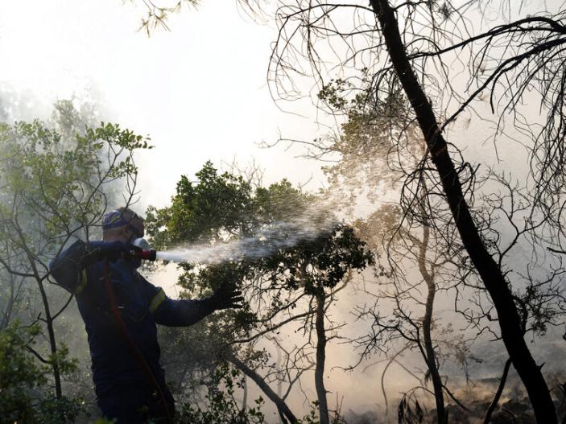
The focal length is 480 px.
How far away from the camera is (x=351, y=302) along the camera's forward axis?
2361 centimetres

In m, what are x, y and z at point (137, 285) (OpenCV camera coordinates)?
(-1.62, 0.81, 5.25)

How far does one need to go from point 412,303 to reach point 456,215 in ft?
70.4

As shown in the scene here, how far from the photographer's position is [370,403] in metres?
18.1

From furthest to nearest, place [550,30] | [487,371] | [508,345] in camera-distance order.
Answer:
[487,371], [508,345], [550,30]

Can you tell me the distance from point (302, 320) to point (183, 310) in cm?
282

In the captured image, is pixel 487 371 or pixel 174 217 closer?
pixel 174 217

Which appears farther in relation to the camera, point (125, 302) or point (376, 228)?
point (376, 228)

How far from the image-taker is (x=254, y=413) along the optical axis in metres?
4.46

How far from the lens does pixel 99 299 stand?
4857mm

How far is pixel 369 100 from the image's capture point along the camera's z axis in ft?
12.0

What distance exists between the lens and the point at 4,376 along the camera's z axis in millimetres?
2707

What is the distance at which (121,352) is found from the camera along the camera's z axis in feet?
15.7

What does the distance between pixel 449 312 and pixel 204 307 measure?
21.5 m

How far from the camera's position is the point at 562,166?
305 centimetres

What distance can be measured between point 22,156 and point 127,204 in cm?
280

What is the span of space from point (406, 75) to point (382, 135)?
86 centimetres

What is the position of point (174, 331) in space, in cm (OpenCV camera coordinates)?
(-294, 324, 1282)

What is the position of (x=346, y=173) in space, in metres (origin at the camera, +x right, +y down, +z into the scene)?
(1.05, -0.64, 7.98)

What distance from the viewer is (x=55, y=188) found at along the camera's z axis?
228 inches

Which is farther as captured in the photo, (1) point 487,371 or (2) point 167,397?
(1) point 487,371

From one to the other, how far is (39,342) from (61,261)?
1947cm

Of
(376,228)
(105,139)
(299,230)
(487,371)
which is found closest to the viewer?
(105,139)
